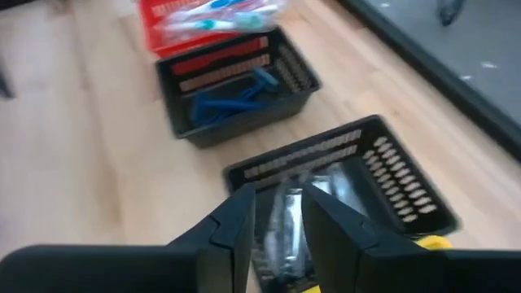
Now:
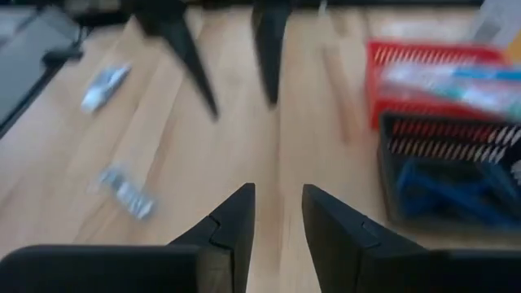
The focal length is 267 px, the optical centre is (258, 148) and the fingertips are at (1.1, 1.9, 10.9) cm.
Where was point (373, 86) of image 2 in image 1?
[158, 40]
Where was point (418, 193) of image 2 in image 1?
[210, 113]
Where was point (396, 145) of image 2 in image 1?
[186, 83]
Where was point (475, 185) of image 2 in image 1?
[252, 89]
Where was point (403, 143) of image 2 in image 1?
[188, 80]
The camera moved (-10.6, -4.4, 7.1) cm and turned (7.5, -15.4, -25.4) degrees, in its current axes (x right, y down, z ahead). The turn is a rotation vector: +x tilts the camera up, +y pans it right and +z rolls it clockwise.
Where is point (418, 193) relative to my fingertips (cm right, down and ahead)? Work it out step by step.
Same point in image 1: (210, 113)
Lens distortion: small
Corrected for the turn = (210, 113) rotated by (-7.5, 15.4, 25.4) degrees = (292, 146)
Shift in x = 292 - 418 = -126 px
Pixels from centre = 292 - 258 = 34 px
Depth = (focal length · move right - pixels from centre · move ahead) / shift = (267 · (-10.6) - 34 · 7.1) / (-126) = (-2830.2 - 241.4) / (-126) = -3071.6 / (-126) = 24.4 cm
Right of the camera ≈ 14.8 cm
Down from the camera ≈ 4.1 cm
Offset = (right, down, depth) - fingertips = (14.8, 4.1, 24.4) - (1.1, 1.9, 10.9) = (13.7, 2.2, 13.5) cm
Would the fingertips close on that exact spot? no
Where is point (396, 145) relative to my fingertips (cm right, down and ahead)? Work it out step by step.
Same point in image 1: (186, 83)
Lens distortion: small
Corrected for the turn = (186, 83) rotated by (-7.5, 15.4, 25.4) degrees = (284, 111)
Shift in x = 284 - 396 = -112 px
Pixels from centre = 284 - 258 = 26 px
Depth = (focal length · move right - pixels from centre · move ahead) / shift = (267 · (-10.6) - 26 · 7.1) / (-112) = (-2830.2 - 184.6) / (-112) = -3014.8 / (-112) = 26.9 cm
Right of the camera ≈ 14.0 cm
Down from the camera ≈ -0.4 cm
Offset = (right, down, depth) - fingertips = (14.0, -0.4, 26.9) - (1.1, 1.9, 10.9) = (12.9, -2.3, 16.0) cm
Would the fingertips close on that exact spot? no
